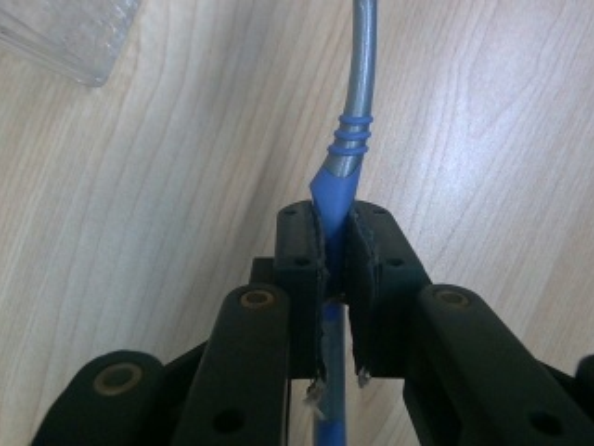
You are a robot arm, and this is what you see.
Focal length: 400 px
which one closer to camera, point <511, 95> or point <364, 275>?
point <364, 275>
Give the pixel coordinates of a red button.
not visible
